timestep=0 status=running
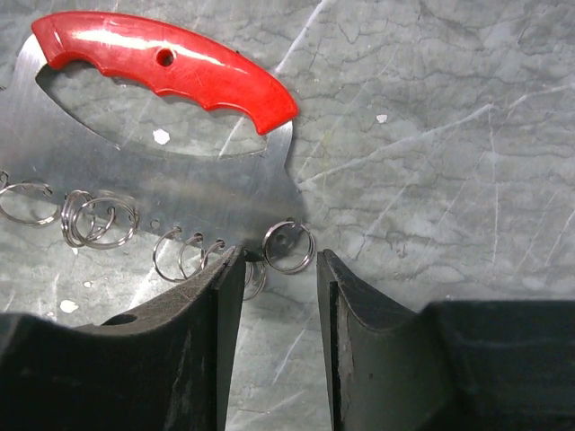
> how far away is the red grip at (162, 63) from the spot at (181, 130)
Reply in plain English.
2.9 cm
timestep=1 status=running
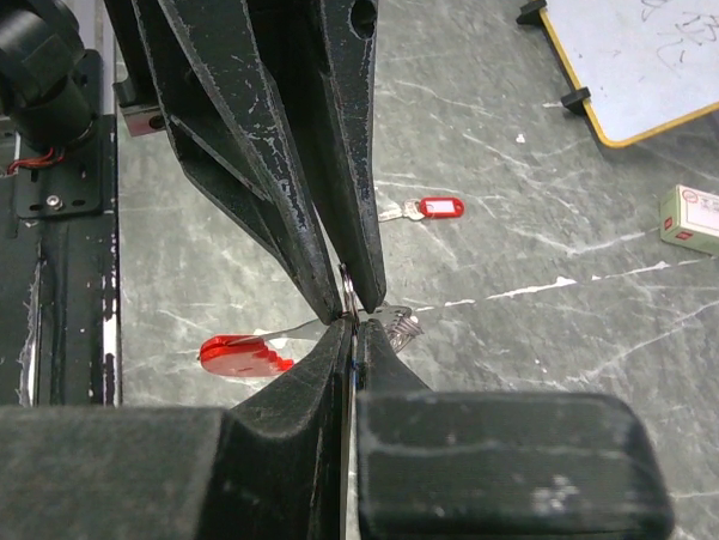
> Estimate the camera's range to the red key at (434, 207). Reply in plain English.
Roughly 48.2 cm.
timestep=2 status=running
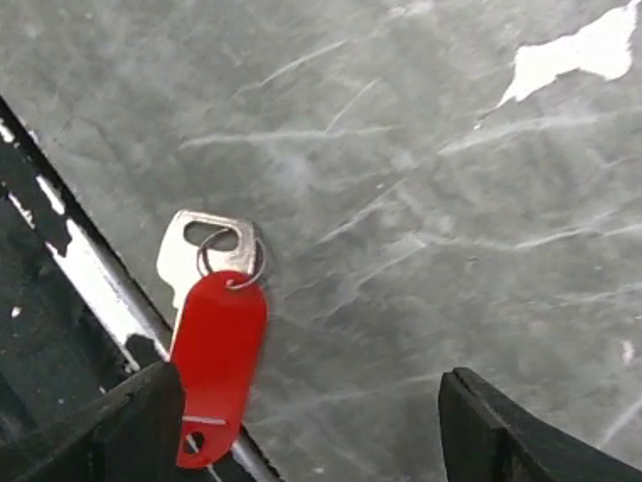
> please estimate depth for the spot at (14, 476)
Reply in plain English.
Estimated at 8.3 cm.
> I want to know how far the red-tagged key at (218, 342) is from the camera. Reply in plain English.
Its depth is about 16.1 cm.
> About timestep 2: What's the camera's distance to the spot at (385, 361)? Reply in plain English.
16.5 cm, roughly.
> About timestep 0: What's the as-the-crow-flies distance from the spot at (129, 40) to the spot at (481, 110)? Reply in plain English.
Around 15.2 cm.
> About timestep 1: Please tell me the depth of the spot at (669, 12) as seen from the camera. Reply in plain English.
The camera is 51.5 cm from the spot at (669, 12).
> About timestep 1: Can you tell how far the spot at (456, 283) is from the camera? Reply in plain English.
The spot at (456, 283) sits about 45.7 cm away.
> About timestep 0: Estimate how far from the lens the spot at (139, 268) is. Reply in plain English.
16.6 cm or so.
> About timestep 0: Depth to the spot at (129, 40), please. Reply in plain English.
14.7 cm from the camera.
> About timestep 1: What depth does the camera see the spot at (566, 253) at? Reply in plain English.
The camera is 48.3 cm from the spot at (566, 253).
